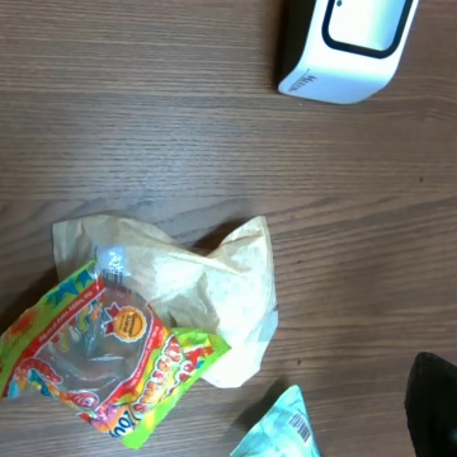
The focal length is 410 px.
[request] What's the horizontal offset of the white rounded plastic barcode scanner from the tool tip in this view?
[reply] Right: 13.1 centimetres.
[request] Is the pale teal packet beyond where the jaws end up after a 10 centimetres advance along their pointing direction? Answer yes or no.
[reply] Yes.
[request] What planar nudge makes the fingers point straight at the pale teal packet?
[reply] Right: 8.6 centimetres; down: 25.8 centimetres.
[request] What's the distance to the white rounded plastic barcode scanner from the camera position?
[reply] 32.8 centimetres.
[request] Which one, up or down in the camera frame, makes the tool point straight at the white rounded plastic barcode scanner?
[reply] Up.
